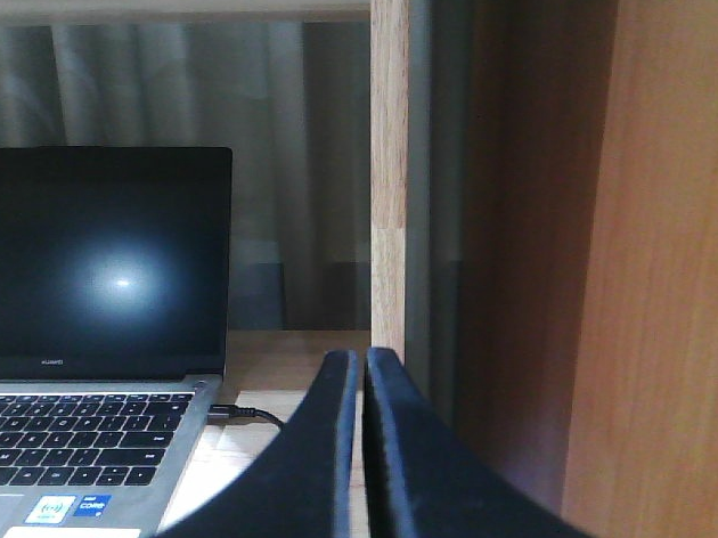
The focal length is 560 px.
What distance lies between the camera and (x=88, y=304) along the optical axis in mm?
526

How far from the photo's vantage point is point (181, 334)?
52.4 centimetres

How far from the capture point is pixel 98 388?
1.638 ft

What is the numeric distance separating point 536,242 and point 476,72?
0.30m

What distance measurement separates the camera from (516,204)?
53.7cm

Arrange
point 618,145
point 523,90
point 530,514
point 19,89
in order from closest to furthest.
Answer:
point 530,514, point 618,145, point 523,90, point 19,89

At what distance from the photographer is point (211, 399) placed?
1.587 feet

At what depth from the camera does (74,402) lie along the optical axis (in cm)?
48.1

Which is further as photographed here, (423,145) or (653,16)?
(423,145)

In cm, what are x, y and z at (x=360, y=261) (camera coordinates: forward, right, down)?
(67.6, 0.3, -0.9)

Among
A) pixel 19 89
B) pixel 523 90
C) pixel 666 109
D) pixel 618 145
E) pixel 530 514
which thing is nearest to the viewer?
pixel 530 514

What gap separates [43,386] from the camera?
50.3 cm

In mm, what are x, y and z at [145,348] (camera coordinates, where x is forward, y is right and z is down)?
(523, -196, 73)

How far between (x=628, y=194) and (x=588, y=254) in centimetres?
5.5

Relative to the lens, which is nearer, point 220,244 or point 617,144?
point 617,144

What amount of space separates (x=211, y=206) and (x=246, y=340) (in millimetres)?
165

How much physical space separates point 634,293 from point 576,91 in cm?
13.7

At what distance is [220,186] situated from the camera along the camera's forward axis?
0.54 m

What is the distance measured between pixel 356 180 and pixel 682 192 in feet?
1.45

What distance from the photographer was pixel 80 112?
624mm

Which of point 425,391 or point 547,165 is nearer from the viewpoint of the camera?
point 547,165

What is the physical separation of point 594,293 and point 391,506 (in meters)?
0.29

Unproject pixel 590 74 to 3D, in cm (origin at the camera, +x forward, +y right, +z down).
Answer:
(32.9, 13.6, -11.4)
